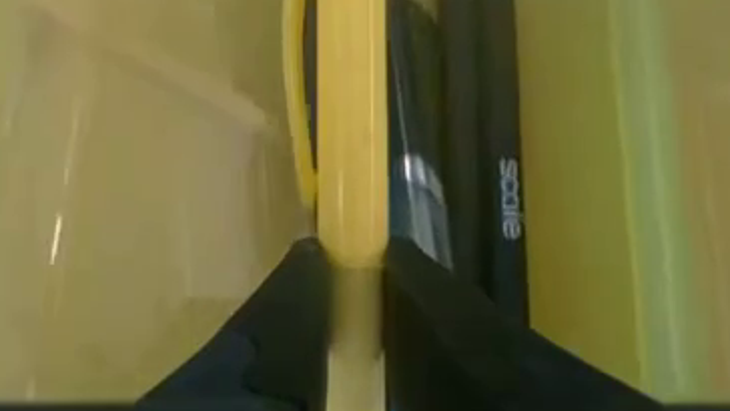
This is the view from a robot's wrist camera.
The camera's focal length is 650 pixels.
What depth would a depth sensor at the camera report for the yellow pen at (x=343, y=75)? ~10.5 cm
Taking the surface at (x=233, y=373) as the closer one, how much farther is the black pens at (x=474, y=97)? ~9.8 cm
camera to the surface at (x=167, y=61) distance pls ~16.1 cm
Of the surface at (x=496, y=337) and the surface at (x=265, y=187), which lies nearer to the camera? the surface at (x=496, y=337)
